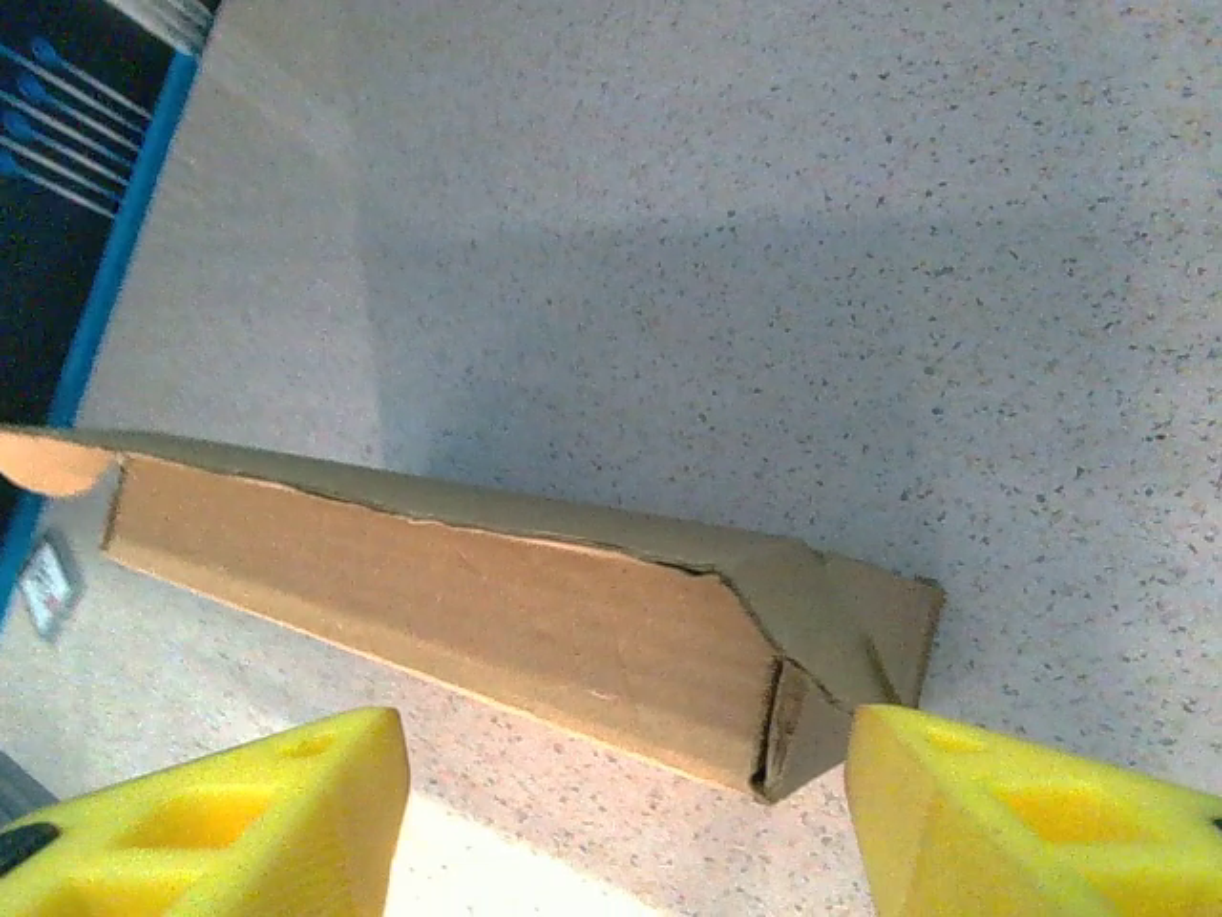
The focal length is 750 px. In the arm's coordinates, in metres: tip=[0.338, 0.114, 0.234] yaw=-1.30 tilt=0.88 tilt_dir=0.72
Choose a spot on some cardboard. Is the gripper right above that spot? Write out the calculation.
Cardboard: pixel (711, 650)
Where the gripper would land: (776, 728)
Offset right in the image ≈ -0.012 m
Offset up in the image ≈ 0.015 m
Image right, in the arm's axes = (cos(yaw), sin(yaw)) = (cos(-1.30), sin(-1.30)) = (0.267, -0.964)
Image up, in the arm's axes = (-sin(yaw), cos(yaw)) = (0.964, 0.267)
Move = offset right × image right + offset up × image up = -0.012 × (0.267, -0.964) + 0.015 × (0.964, 0.267) = (0.011, 0.016) m
Target = tip + move = (0.338, 0.114) + (0.011, 0.016) = (0.349, 0.130) m
Length of the move = √(0.011² + 0.016²) = 0.019 m
Lined up (within 0.02 m)? 0.019 < 0.02, so yes
